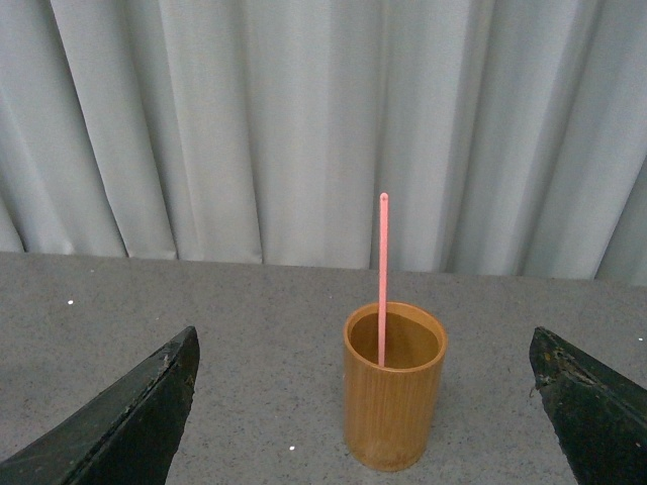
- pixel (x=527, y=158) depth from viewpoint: 547 mm.
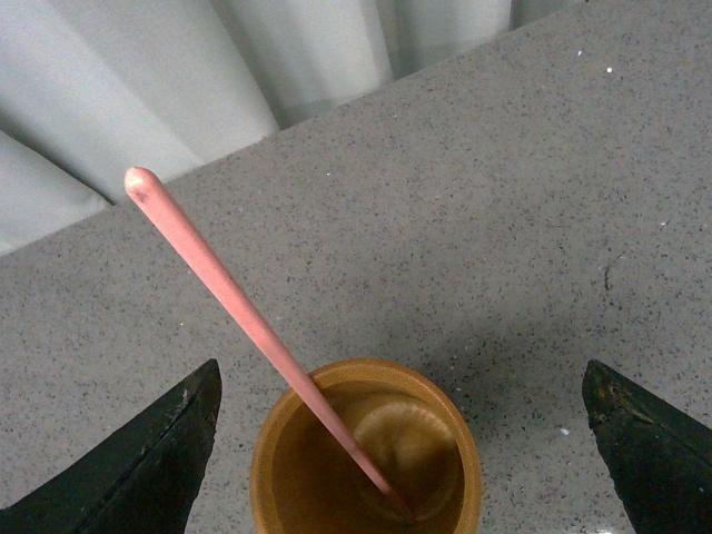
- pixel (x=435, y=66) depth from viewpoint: 372 mm.
